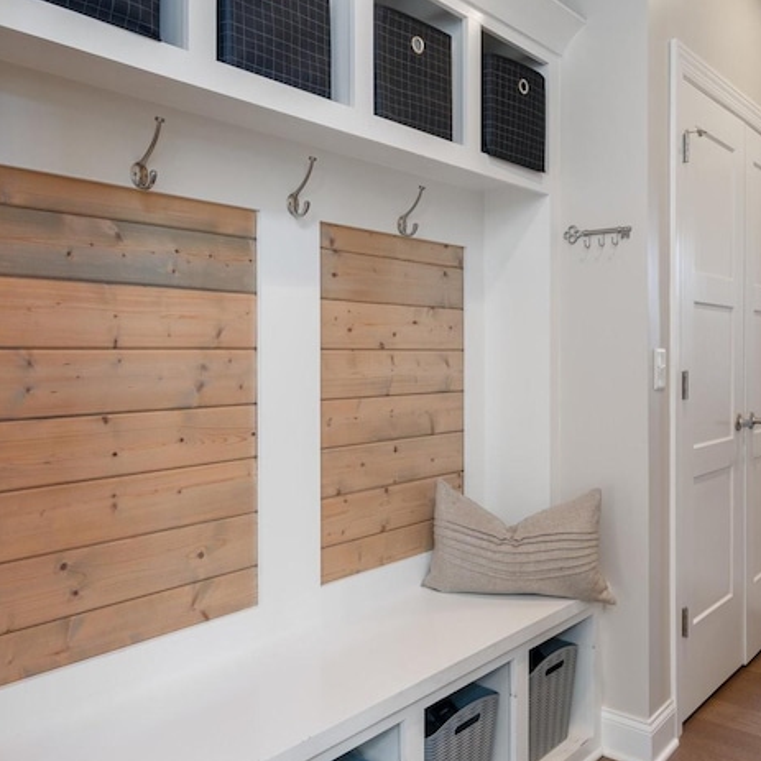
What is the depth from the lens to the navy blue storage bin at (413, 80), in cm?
191.0
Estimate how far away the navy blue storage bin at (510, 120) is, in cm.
223.4
